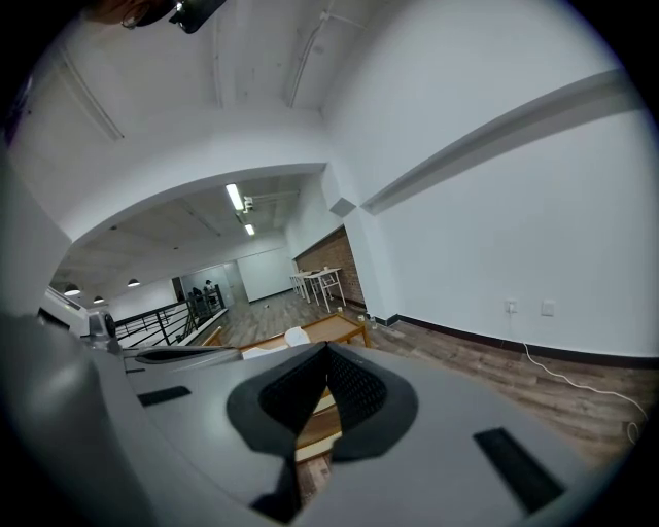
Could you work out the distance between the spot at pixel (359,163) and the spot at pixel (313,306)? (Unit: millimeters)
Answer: 3040 millimeters
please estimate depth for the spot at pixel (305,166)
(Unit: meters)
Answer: 1.669 meters
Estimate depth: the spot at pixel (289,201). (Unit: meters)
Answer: 4.418 meters
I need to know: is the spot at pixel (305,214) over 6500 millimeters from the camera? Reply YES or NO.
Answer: NO
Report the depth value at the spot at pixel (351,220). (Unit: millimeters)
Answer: 1896 millimeters
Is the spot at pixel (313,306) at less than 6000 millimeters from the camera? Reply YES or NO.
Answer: YES
